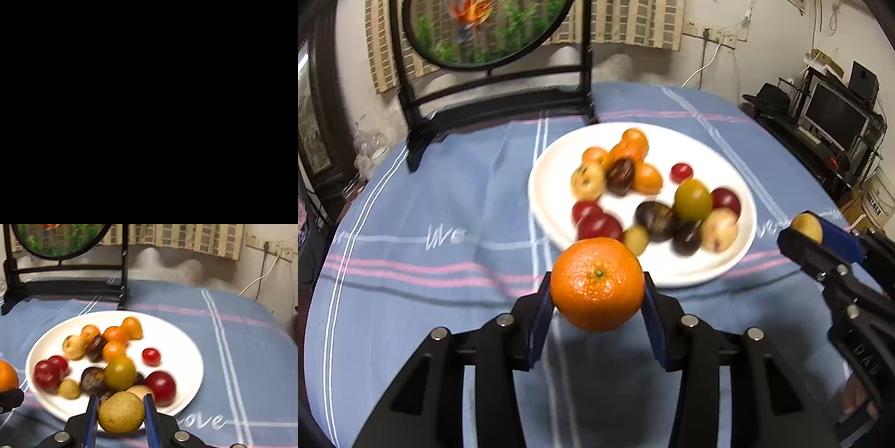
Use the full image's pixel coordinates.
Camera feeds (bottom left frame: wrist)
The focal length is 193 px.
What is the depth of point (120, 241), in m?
0.84
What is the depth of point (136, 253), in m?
0.98
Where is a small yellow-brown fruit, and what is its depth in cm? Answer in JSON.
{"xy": [121, 412], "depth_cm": 10.4}
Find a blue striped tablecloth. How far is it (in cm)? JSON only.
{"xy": [266, 372], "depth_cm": 25.9}
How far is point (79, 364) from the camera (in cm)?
29.3
